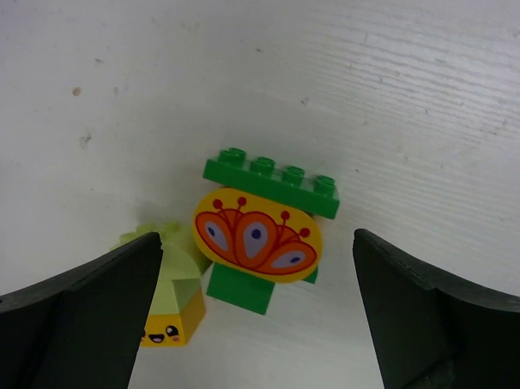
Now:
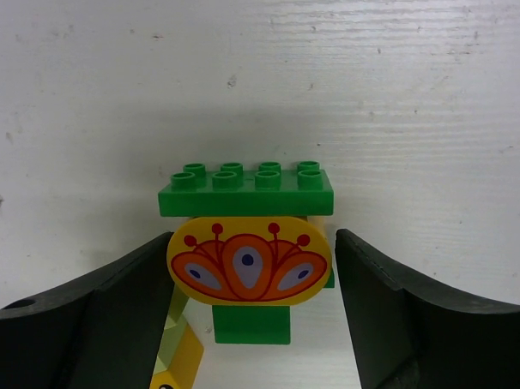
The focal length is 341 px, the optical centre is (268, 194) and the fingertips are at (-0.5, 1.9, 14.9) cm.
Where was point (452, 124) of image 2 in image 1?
[468, 186]
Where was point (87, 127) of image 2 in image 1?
[178, 101]
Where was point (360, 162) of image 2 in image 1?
[385, 194]
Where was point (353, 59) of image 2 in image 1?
[404, 112]
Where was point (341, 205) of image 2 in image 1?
[356, 221]
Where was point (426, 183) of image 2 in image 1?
[433, 227]
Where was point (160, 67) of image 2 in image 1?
[252, 73]
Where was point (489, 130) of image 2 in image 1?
[496, 199]
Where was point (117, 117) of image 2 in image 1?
[204, 101]
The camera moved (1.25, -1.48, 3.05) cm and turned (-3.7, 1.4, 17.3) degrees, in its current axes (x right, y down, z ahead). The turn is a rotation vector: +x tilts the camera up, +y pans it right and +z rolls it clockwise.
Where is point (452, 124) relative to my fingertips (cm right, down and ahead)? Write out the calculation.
Same point in image 1: (468, 186)
Lens distortion: small
Without the rotation = (468, 186) rotated by (3.7, -1.4, -17.3) degrees = (444, 107)
Parallax in y = 107 - 124 = -17 px
Pixels from centre = 107 - 194 = -87 px
Depth = (focal length × move down - pixels from centre × move ahead) / parallax = (341 × (-1.48) - (-87) × 3.05) / (-17) = (-504.68 - (-265.35)) / (-17) = -239.33 / (-17) = 14.1 cm
Right of the camera = (x - centre x) × depth / focal length = (452 - 268) × 14.1 / 341 = 7.6 cm
Down from the camera = (y - centre y) × depth / focal length = (124 - 194) × 14.1 / 341 = -2.9 cm
Offset = (right, down, depth) - fingertips = (7.6, -2.9, 14.1) - (-0.5, 1.9, 14.9) = (8.1, -4.8, -0.8) cm
Between the fingers? no
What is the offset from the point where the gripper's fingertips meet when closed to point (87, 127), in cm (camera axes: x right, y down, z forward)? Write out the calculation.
Same point in image 1: (178, 101)
Lens distortion: small
Without the rotation = (178, 101) rotated by (3.7, -1.4, -17.3) degrees = (140, 110)
Parallax in x = 140 - 87 = 53 px
Pixels from centre = 140 - 268 = -128 px
Depth = (focal length × move right - pixels from centre × move ahead) / parallax = (341 × 1.25 - (-128) × 3.05) / 53 = (426.25 - (-390.4)) / 53 = 816.65 / 53 = 15.4 cm
Right of the camera = (x - centre x) × depth / focal length = (87 - 268) × 15.4 / 341 = -8.2 cm
Down from the camera = (y - centre y) × depth / focal length = (127 - 194) × 15.4 / 341 = -3.0 cm
Offset = (right, down, depth) - fingertips = (-8.2, -3.0, 15.4) - (-0.5, 1.9, 14.9) = (-7.7, -4.9, 0.5) cm
Between the fingers? no
